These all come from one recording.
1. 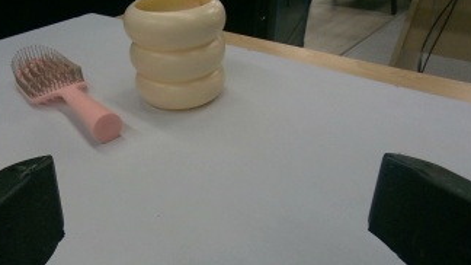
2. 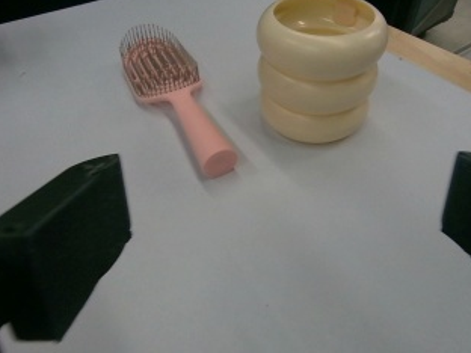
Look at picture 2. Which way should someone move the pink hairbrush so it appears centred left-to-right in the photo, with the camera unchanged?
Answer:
right
